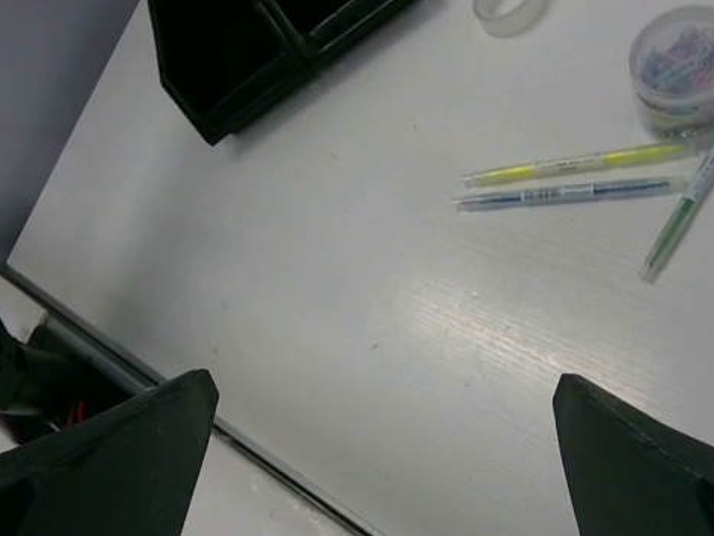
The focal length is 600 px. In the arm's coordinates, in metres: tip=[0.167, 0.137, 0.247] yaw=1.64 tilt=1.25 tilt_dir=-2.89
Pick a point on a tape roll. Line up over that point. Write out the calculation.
Tape roll: pixel (501, 23)
Spot straight below the gripper: (596, 460)
Offset right in the image ≈ -0.034 m
Offset up in the image ≈ 0.323 m
Image right, in the arm's axes = (cos(yaw), sin(yaw)) = (cos(1.64), sin(1.64)) = (-0.069, 0.998)
Image up, in the arm's axes = (-sin(yaw), cos(yaw)) = (-0.998, -0.069)
Move = offset right × image right + offset up × image up = -0.034 × (-0.069, 0.998) + 0.323 × (-0.998, -0.069) = (-0.320, -0.056) m
New position = tip + move = (0.167, 0.137) + (-0.320, -0.056) = (-0.153, 0.081) m
Length of the move = √((-0.320)² + (-0.056)²) = 0.325 m
Lined up before moving (within 0.02 m)? 0.325 ≥ 0.02, so no
